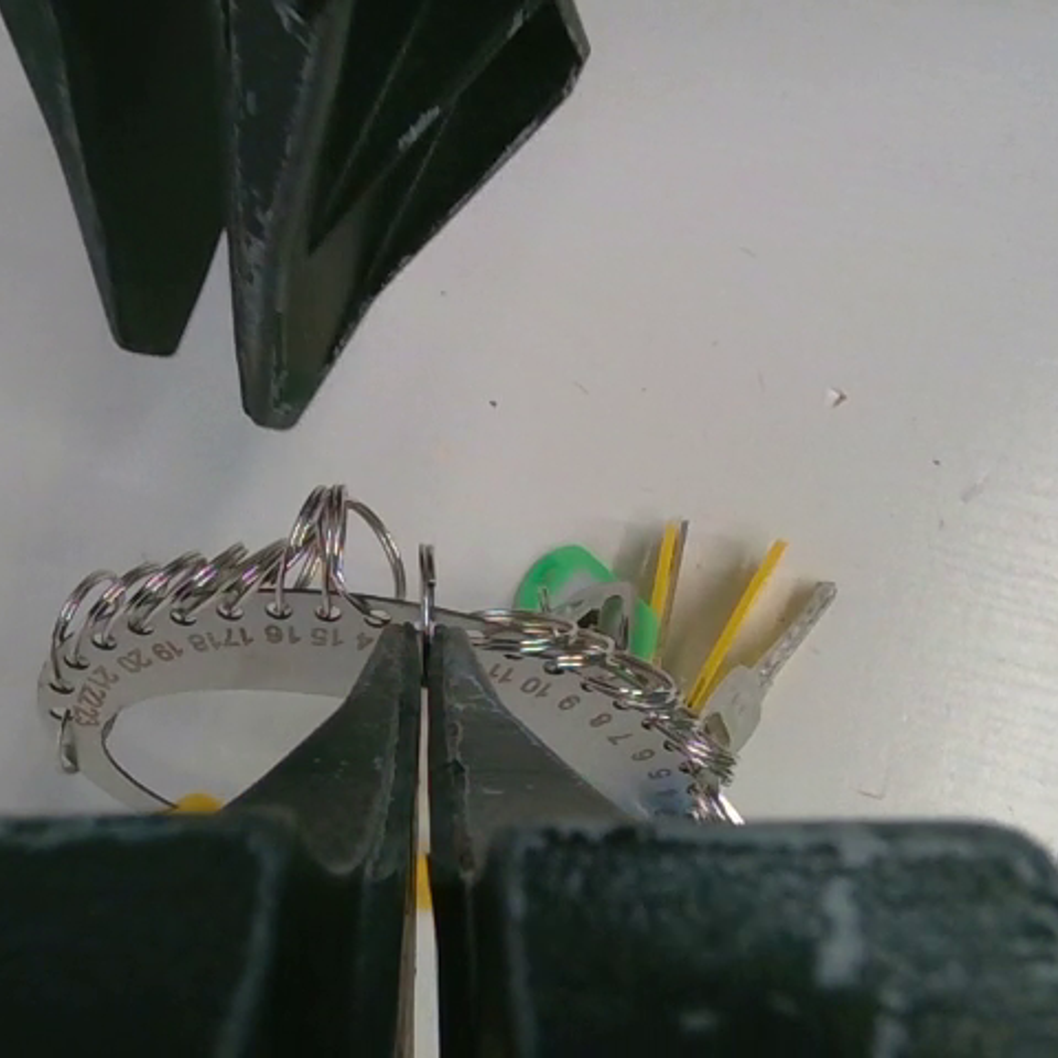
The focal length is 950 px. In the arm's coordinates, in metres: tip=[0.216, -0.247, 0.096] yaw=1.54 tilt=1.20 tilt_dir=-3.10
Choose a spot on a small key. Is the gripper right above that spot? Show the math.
Small key: at (732, 710)
Going straight down, the gripper lands at: (497, 714)
Error right in the image ~ 0.054 m
Error up in the image ~ -0.001 m
Image right, in the arm's axes = (cos(yaw), sin(yaw)) = (cos(1.54), sin(1.54)) = (0.031, 1.000)
Image up, in the arm's axes = (-sin(yaw), cos(yaw)) = (-1.000, 0.031)
Move = error right * image right + error up * image up = 0.054 * (0.031, 1.000) + (-0.001) * (-1.000, 0.031) = (0.003, 0.054) m
Goal = tip + move = (0.216, -0.247) + (0.003, 0.054) = (0.219, -0.193) m
Distance to move = sqrt(0.003**2 + 0.054**2) = 0.054 m
Lined up (within 0.02 m)? 0.054 >= 0.02, so no
